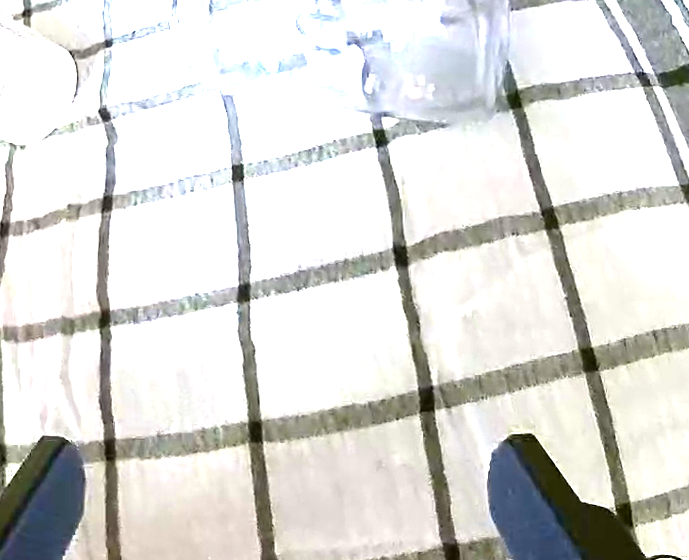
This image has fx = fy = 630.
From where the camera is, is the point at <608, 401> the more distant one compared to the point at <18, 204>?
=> No
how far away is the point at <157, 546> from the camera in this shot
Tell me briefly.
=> Depth: 20.1 cm.
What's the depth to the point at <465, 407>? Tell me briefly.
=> Roughly 20.3 cm from the viewpoint.
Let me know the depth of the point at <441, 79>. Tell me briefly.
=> 20.1 cm.
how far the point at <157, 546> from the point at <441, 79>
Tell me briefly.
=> The distance is about 18.7 cm.
